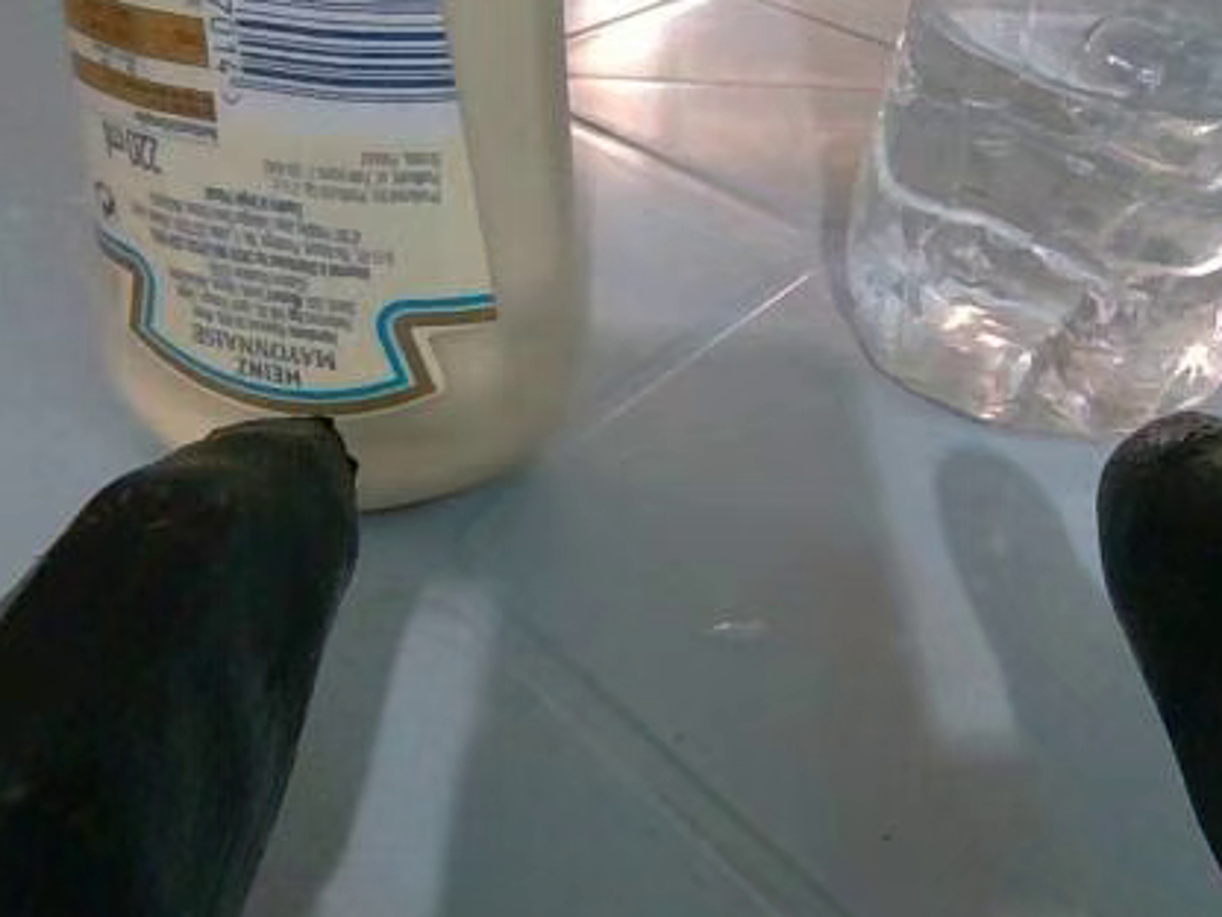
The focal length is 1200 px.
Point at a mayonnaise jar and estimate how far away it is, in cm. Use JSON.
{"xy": [306, 80], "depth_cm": 10.9}
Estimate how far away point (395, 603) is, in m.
0.13
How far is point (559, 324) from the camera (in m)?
0.14
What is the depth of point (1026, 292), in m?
0.16
